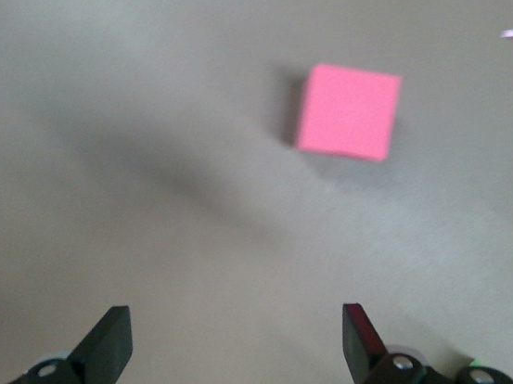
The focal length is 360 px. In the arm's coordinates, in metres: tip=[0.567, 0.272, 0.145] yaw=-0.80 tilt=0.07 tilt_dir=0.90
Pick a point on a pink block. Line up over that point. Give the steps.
Pink block: at (350, 104)
Going straight down, the gripper lands at: (248, 238)
Offset right in the picture ≈ 0.073 m
Offset up in the picture ≈ 0.104 m
Picture right, in the arm's axes = (cos(yaw), sin(yaw)) = (cos(-0.80), sin(-0.80)) = (0.697, -0.717)
Picture up, in the arm's axes = (-sin(yaw), cos(yaw)) = (0.717, 0.697)
Move = offset right × picture right + offset up × picture up = 0.073 × (0.697, -0.717) + 0.104 × (0.717, 0.697) = (0.125, 0.020) m
Goal = tip + move = (0.567, 0.272) + (0.125, 0.020) = (0.692, 0.292) m
Distance to move = √(0.125² + 0.020²) = 0.127 m
Already lined up (within 0.02 m)? 0.127 ≥ 0.02, so no
